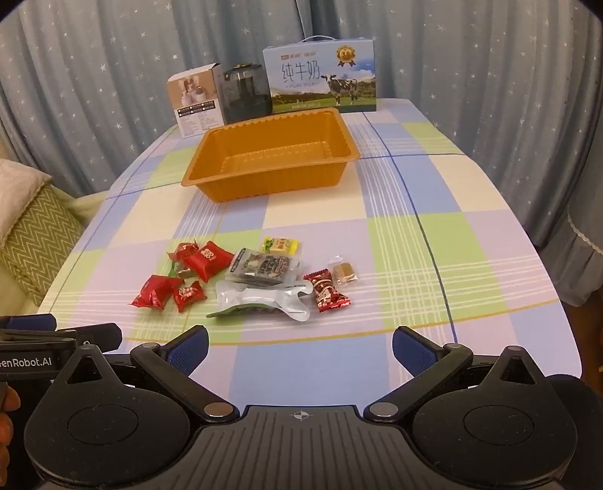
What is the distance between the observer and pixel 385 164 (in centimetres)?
47.2

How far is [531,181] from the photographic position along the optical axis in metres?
0.881

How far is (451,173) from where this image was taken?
43.4 cm

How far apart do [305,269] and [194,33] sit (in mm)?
877

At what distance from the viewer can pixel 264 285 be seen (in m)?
0.314

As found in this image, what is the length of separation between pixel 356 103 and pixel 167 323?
2.195 feet

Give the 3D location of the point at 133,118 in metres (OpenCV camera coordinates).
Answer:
(-0.652, -0.553, 0.855)

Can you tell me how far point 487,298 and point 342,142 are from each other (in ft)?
1.077

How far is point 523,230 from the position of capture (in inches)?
12.71

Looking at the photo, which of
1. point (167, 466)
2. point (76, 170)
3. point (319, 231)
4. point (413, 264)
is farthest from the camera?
point (76, 170)

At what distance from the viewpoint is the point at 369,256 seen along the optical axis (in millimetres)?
336

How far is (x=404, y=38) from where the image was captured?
0.626m

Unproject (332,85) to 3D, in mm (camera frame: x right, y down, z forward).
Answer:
(79, -446, 616)

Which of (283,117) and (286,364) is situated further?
(283,117)

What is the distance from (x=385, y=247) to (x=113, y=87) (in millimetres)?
1094

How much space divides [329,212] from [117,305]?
1.091 ft

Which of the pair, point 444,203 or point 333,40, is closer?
point 444,203

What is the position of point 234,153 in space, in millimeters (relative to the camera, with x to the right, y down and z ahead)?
(-141, -224, 551)

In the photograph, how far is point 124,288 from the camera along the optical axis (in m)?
0.351

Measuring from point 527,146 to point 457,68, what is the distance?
465 mm

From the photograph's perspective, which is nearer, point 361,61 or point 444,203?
point 444,203

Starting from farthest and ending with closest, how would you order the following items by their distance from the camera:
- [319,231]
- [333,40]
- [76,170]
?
[76,170]
[333,40]
[319,231]

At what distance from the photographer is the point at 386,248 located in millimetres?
339
